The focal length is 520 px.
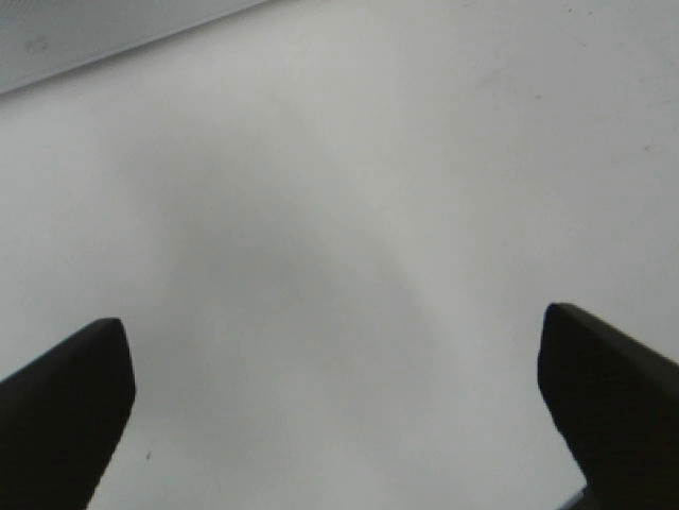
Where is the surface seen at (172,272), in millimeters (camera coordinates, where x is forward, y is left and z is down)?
(250, 79, 19)

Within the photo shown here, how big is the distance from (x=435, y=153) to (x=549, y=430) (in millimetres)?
161

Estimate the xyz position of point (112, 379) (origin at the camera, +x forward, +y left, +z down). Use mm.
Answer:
(112, 48, 31)

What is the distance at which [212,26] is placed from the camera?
289 millimetres

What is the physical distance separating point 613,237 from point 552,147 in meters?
0.065

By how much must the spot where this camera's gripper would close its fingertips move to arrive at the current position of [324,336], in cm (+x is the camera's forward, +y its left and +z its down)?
(14.0, 0.7, 2.0)

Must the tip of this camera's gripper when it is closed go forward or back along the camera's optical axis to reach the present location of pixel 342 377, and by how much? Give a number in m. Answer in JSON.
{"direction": "forward", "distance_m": 0.138}

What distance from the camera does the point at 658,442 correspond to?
83 millimetres

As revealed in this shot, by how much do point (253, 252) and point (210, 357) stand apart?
0.054m

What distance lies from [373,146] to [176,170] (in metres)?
0.107

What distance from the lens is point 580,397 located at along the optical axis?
0.347 ft

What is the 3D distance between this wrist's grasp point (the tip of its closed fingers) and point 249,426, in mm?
141

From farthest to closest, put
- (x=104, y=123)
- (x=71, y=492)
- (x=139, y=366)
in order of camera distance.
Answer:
1. (x=104, y=123)
2. (x=139, y=366)
3. (x=71, y=492)

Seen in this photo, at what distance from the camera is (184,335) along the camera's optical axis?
0.245m

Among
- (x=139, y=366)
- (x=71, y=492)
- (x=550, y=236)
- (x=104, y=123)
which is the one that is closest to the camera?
(x=71, y=492)

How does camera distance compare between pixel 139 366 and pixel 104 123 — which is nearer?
pixel 139 366

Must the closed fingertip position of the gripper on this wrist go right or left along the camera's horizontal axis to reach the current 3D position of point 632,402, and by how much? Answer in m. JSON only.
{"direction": "right", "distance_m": 0.050}

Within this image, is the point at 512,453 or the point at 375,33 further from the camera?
the point at 375,33

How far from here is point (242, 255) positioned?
0.855ft

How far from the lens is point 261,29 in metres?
0.296

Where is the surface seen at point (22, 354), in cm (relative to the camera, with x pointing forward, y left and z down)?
(22.7, 13.5, 5.2)

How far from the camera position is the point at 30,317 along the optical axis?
0.231 m

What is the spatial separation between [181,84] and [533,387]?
0.246m

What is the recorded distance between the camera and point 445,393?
27.0cm

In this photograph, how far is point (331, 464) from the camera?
24.8 cm

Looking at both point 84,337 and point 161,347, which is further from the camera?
point 161,347

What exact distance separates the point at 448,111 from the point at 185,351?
0.197 metres
